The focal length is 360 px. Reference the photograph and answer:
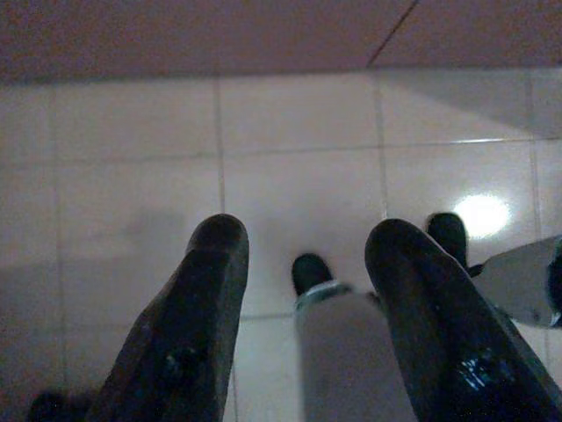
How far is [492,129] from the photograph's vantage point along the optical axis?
25.20 inches

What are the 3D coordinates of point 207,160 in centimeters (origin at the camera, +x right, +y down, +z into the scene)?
(-13.2, -9.1, 62.3)

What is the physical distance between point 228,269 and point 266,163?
1.845 feet

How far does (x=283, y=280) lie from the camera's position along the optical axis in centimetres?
62.7

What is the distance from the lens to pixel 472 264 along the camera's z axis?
2.093 ft

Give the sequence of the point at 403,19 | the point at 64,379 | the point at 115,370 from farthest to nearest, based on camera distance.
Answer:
the point at 64,379 → the point at 403,19 → the point at 115,370

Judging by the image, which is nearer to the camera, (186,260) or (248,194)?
(186,260)

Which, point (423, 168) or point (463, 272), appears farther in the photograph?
point (423, 168)

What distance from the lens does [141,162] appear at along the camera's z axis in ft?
2.031

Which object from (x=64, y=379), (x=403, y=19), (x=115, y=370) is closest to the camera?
(x=115, y=370)

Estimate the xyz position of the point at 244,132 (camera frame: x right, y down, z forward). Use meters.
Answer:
(-0.067, -0.141, 0.625)

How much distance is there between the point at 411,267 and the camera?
76 millimetres

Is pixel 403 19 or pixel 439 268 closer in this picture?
pixel 439 268

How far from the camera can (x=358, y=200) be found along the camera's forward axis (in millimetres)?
631

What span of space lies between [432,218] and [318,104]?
0.290m

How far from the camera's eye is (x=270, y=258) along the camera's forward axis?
626 mm

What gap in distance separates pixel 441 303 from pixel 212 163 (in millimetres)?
588

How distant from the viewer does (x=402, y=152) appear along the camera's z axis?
63.4 cm

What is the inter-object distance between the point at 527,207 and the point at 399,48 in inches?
14.75

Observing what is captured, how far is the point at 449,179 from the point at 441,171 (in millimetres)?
21

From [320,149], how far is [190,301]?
0.587 metres

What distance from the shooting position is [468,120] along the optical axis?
63.8 cm

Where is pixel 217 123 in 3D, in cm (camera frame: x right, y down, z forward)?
(-11.5, -15.6, 62.2)
